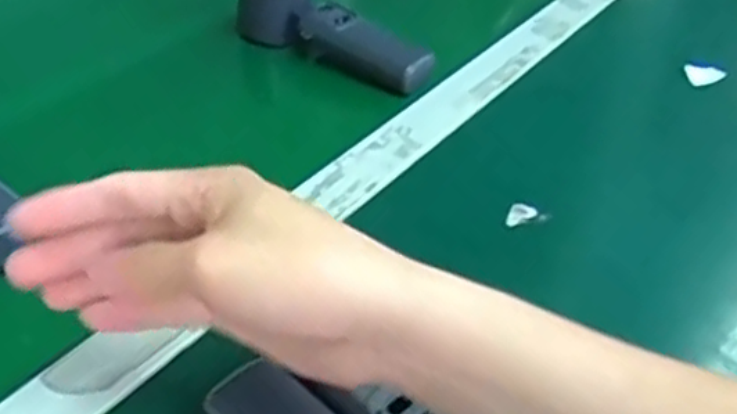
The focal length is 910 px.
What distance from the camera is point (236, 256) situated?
12.82 inches

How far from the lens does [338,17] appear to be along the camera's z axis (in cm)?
67.5

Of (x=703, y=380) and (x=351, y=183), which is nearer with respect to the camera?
(x=703, y=380)

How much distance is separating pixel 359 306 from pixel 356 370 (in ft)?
0.10

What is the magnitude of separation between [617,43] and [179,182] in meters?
0.46

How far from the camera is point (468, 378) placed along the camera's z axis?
330 millimetres

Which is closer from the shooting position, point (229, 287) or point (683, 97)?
point (229, 287)

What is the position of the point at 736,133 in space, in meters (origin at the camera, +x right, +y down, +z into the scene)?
(0.260, -0.052, 0.629)

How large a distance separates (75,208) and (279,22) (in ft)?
1.17

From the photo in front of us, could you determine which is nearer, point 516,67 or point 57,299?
point 57,299

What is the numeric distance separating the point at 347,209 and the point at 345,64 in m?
0.16

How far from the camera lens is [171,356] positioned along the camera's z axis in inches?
17.24

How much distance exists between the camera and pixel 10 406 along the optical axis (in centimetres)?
42.1

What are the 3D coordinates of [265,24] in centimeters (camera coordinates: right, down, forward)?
(-7.9, -14.0, 69.8)

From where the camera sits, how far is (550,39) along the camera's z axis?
2.385 ft

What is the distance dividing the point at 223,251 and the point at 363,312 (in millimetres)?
54

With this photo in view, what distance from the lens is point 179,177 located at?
365 millimetres

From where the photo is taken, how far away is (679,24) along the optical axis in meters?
0.76

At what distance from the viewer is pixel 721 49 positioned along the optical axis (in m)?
0.72

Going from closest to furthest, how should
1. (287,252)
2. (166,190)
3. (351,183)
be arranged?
(287,252) < (166,190) < (351,183)

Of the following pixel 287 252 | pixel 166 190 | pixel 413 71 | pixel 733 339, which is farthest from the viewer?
pixel 413 71

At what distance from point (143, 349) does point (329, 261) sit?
15.2 cm

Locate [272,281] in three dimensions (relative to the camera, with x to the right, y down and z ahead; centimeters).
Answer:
(-3.4, 2.7, 32.7)
